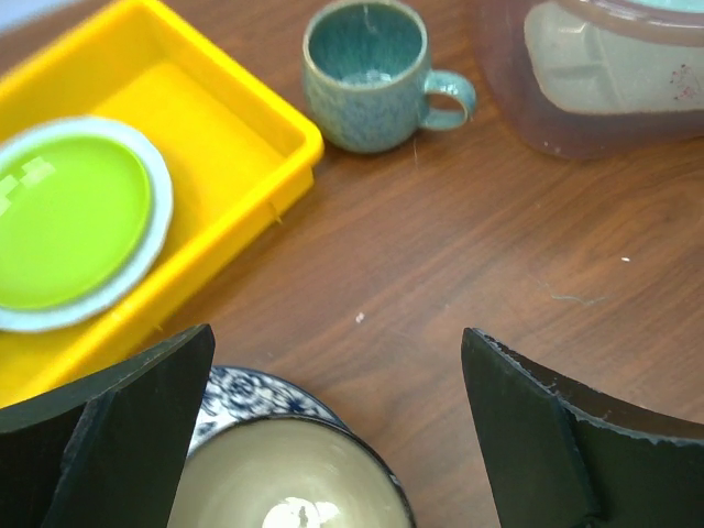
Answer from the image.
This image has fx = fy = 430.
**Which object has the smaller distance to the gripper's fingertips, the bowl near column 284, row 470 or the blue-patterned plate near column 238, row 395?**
bowl

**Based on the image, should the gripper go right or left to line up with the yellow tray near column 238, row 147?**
left

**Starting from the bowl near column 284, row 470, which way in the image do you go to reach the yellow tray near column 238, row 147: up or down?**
up

